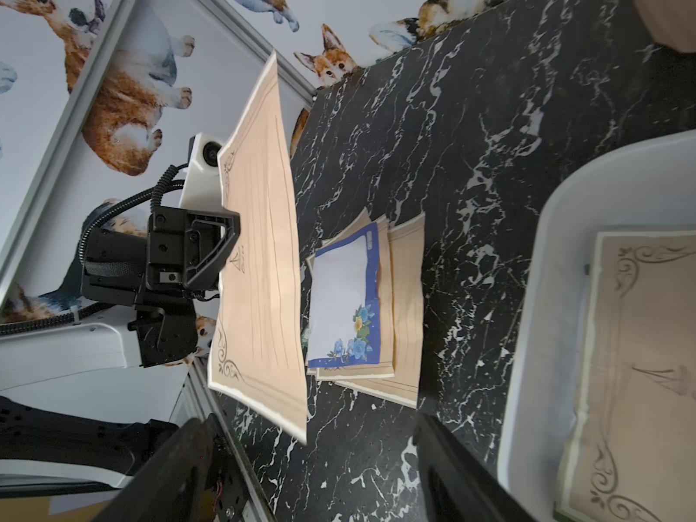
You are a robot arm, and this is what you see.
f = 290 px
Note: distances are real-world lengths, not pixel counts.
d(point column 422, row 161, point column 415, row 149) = 2.8cm
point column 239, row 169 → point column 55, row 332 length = 25.8cm
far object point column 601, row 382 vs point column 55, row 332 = point column 55, row 332
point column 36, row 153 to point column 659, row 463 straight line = 85.9cm
